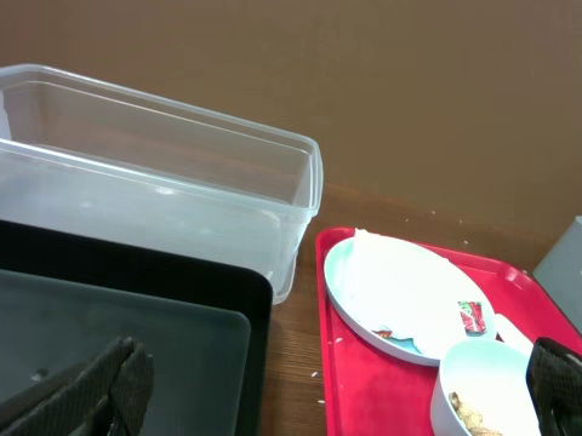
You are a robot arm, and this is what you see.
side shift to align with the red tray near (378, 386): Right 3.1 cm
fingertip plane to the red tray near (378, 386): 15.1 cm
